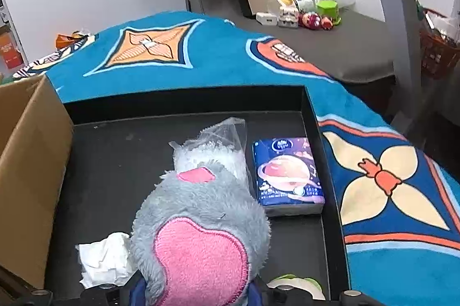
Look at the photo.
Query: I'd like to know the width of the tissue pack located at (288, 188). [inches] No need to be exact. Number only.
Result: 2
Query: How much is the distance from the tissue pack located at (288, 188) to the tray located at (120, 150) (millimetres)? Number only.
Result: 177
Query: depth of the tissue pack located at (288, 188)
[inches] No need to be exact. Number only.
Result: 9
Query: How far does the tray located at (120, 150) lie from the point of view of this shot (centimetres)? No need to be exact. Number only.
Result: 32
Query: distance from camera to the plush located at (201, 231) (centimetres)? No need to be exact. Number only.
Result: 12
